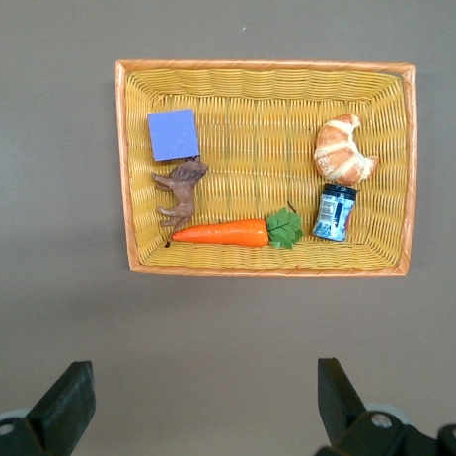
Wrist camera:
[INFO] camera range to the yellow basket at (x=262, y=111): 55.6cm
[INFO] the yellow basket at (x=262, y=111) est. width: 39.5cm
